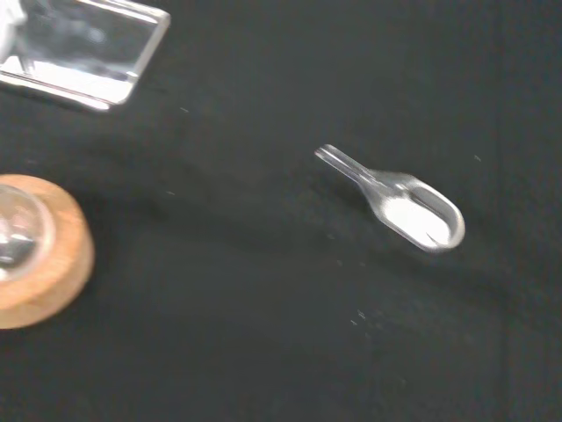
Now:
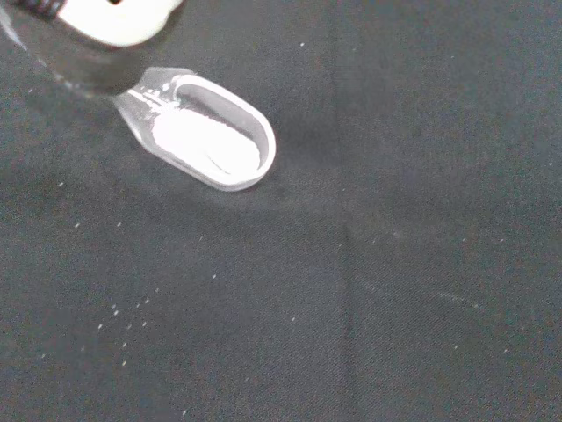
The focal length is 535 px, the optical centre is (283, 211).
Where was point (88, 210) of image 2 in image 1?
[346, 254]
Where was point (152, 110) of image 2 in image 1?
[386, 198]
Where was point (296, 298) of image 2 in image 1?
[471, 326]
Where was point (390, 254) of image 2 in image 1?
[536, 307]
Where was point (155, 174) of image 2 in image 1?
[383, 236]
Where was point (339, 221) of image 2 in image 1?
[501, 280]
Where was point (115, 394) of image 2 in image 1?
[364, 363]
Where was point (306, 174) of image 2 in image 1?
[479, 246]
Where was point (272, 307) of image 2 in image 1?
[456, 329]
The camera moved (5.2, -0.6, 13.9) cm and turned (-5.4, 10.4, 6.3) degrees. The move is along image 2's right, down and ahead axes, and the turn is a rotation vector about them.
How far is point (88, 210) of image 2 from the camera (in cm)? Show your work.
Match in image 1: (346, 254)
Lens distortion: small
Without the rotation = (346, 254) rotated by (5.4, -10.4, -6.3) degrees = (250, 202)
Disparity in x = 250 − 88 = 162 px
Pixels from centre = 250 − 283 = -33 px
Depth = (focal length × move right − pixels from centre × move ahead) / disparity = (535 × 5.2 − (-33) × 13.9) / 162 = (2782 − (-458.7)) / 162 = 3240.7 / 162 = 20.0 cm
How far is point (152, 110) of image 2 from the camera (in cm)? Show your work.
Match in image 1: (386, 198)
Lens distortion: small
Without the rotation = (386, 198) rotated by (5.4, -10.4, -6.3) degrees = (283, 142)
Disparity in x = 283 − 152 = 131 px
Pixels from centre = 283 − 283 = 0 px
Depth = (focal length × move right − pixels from centre × move ahead) / disparity = (535 × 5.2 − 0 × 13.9) / 131 = (2782 − 0) / 131 = 2782 / 131 = 21.2 cm
